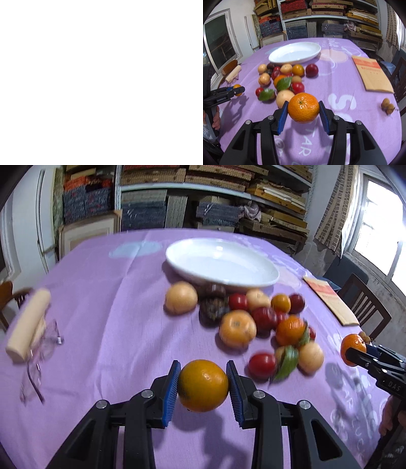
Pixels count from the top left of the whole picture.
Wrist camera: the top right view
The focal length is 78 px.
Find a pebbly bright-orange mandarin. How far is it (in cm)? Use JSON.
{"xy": [303, 109], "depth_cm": 9.5}
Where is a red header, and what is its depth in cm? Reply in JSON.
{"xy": [366, 62], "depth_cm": 25.6}
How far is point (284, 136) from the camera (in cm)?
12.8
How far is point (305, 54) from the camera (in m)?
0.360
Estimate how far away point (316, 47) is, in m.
0.362
